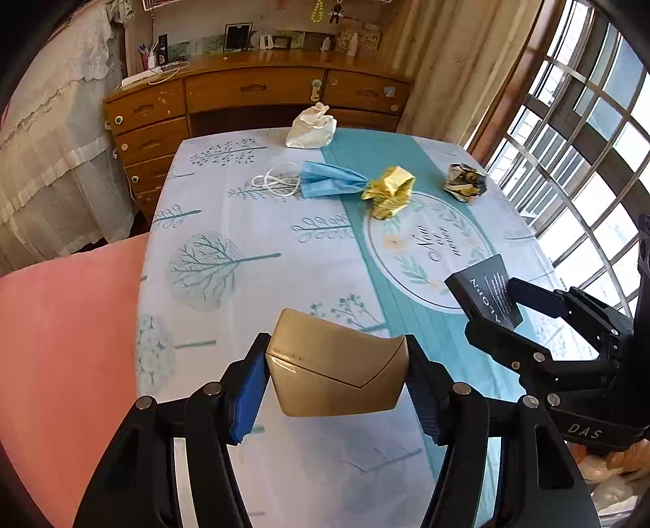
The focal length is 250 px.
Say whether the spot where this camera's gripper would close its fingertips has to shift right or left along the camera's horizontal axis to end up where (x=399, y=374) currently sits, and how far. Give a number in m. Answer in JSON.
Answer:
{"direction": "right", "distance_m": 0.026}

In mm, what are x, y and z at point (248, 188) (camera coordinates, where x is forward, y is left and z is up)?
(306, 117, 122)

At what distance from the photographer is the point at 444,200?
0.371 meters

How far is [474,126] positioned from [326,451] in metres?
0.830

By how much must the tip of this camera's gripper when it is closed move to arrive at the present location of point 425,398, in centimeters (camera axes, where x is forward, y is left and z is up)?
(-5.6, -3.1, -0.6)

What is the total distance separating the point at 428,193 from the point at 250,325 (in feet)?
1.081

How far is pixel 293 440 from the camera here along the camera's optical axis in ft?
0.559

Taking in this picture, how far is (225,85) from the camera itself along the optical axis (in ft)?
1.936

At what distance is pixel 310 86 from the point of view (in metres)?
0.682

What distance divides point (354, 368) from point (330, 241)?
20.6cm

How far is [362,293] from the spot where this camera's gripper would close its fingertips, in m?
0.128

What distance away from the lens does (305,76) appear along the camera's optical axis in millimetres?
643

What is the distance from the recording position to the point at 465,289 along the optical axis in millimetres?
146

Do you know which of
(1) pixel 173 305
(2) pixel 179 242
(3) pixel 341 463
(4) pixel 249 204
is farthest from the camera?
(4) pixel 249 204

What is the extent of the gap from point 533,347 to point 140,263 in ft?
1.726

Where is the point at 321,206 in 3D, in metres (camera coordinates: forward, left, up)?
(0.309, 0.019, 0.092)

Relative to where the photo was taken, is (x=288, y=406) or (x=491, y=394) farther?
(x=491, y=394)

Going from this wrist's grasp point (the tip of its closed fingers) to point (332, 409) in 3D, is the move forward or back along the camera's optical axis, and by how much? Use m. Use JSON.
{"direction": "back", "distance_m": 0.035}

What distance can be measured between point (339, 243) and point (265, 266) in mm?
87

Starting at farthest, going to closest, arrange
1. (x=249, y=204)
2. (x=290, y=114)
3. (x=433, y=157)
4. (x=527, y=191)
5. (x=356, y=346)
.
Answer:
(x=290, y=114) → (x=527, y=191) → (x=433, y=157) → (x=249, y=204) → (x=356, y=346)

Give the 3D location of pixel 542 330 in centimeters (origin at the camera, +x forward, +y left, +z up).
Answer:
(27.6, -31.0, -7.8)

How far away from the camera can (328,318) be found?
233 mm

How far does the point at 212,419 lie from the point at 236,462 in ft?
0.492

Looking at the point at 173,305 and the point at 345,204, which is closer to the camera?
the point at 173,305

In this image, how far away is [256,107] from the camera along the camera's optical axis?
705 mm

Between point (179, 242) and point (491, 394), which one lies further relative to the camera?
point (179, 242)

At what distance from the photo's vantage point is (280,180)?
316 millimetres
